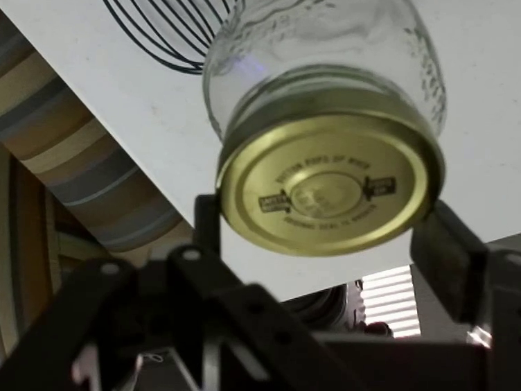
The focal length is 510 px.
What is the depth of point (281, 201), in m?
0.155
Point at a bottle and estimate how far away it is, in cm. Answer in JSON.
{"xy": [323, 87], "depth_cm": 14.8}
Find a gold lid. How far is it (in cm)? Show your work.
Location: (332, 172)
Edges: (219, 192), (440, 152)
Size in pixels = √((440 − 219)² + (192 − 152)²) = 225 px
Physical size ≈ 6.5 cm
Depth = focal length × physical size / size in pixels = 510 × 6.5 / 225 = 14.7 cm
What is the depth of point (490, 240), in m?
0.390
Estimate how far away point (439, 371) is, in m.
0.088
